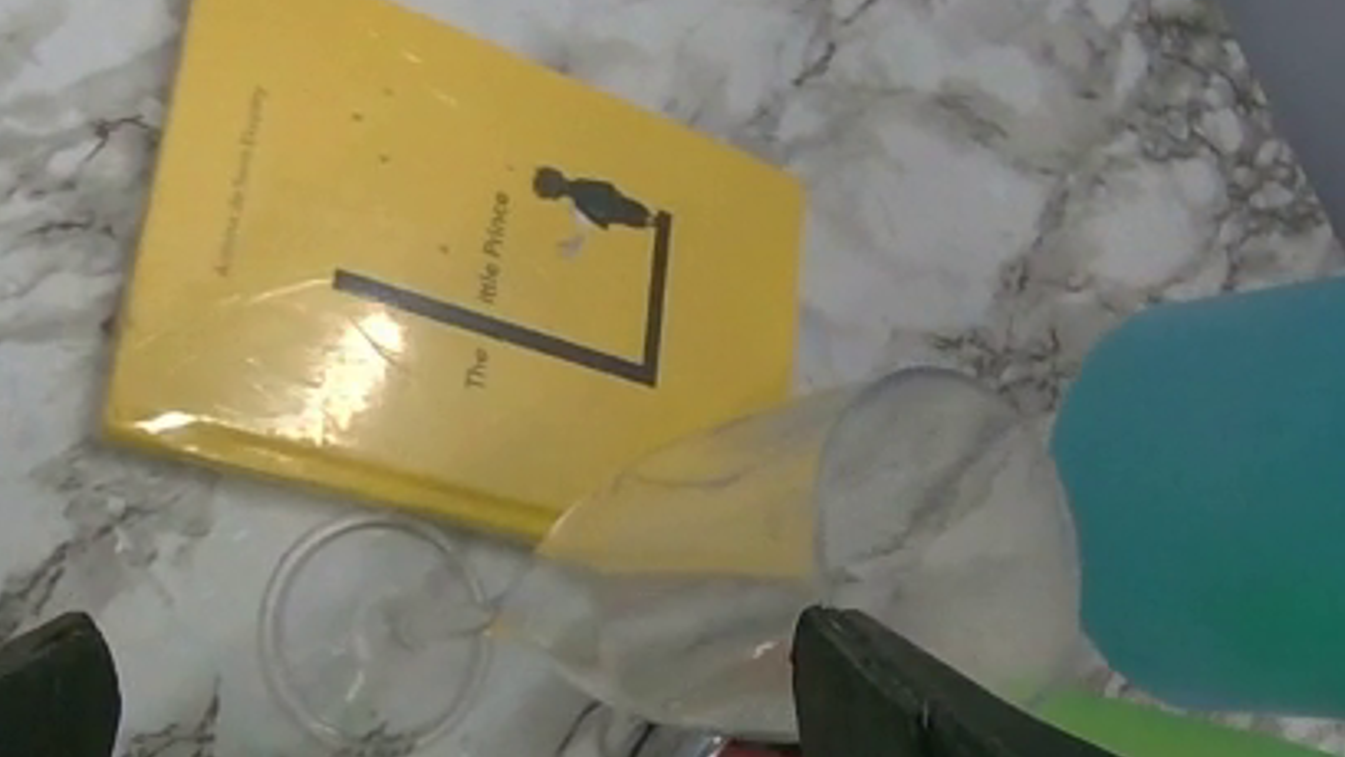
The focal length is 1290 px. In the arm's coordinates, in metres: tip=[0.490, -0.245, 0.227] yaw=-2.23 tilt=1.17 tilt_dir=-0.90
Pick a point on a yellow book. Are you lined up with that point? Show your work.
Yellow book: pixel (442, 281)
Going straight down, the gripper lands at: (90, 720)
Gap right in the picture ≈ 0.087 m
Gap up in the picture ≈ 0.126 m
Picture right, in the arm's axes = (cos(yaw), sin(yaw)) = (cos(-2.23), sin(-2.23)) = (-0.612, -0.790)
Picture up, in the arm's axes = (-sin(yaw), cos(yaw)) = (0.790, -0.612)
Move = gap right × picture right + gap up × picture up = 0.087 × (-0.612, -0.790) + 0.126 × (0.790, -0.612) = (0.046, -0.146) m
New position = tip + move = (0.490, -0.245) + (0.046, -0.146) = (0.536, -0.391) m
Distance to move = √(0.046² + (-0.146)²) = 0.153 m
Lined up (within 0.02 m)? 0.153 ≥ 0.02, so no
